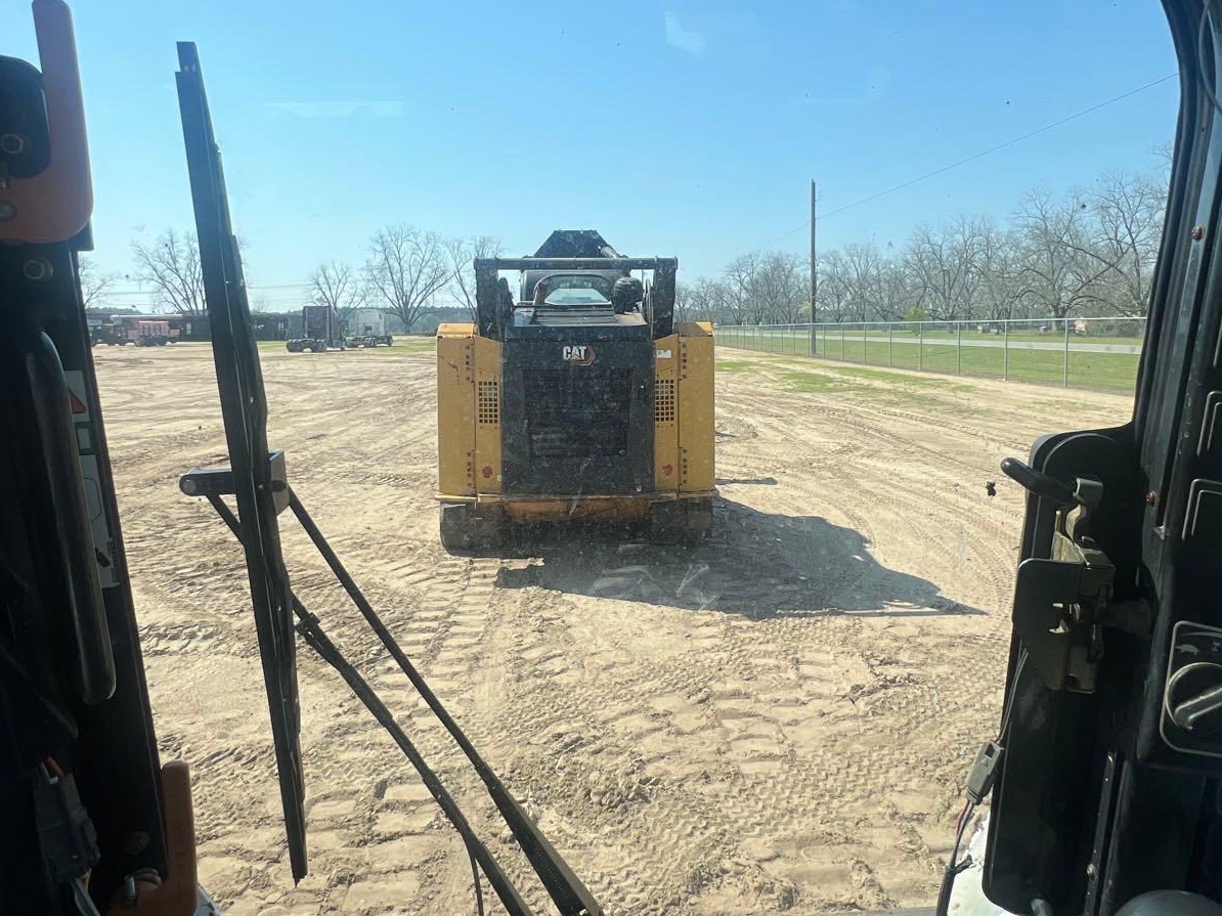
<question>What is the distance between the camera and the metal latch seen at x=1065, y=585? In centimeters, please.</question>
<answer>66.7 cm or so.</answer>
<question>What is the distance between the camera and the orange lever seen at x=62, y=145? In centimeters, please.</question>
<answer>61.6 cm or so.</answer>
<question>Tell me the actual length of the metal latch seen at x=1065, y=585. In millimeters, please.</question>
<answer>Around 148 mm, longest side.</answer>
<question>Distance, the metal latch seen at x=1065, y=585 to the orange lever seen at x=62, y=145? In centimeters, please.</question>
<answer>roughly 73.0 cm</answer>
